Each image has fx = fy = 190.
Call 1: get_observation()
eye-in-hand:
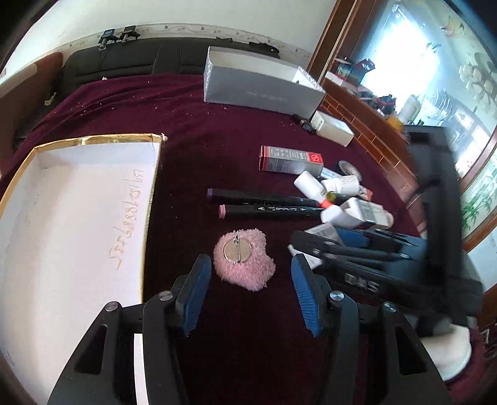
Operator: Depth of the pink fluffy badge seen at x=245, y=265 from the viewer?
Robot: Close to 15.1 cm.
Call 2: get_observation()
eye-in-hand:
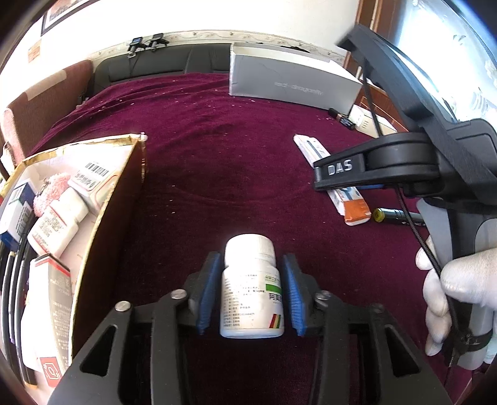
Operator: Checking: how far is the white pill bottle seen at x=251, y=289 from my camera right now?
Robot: I'd say 8.7 cm.
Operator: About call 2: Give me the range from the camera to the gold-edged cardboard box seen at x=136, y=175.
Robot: 14.3 cm, roughly.
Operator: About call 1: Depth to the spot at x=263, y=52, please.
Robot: 111.4 cm from the camera.
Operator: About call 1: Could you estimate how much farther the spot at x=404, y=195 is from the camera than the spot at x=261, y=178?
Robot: My estimate is 48.8 cm.
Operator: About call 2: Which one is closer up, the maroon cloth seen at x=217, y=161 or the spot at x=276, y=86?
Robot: That's the maroon cloth seen at x=217, y=161.
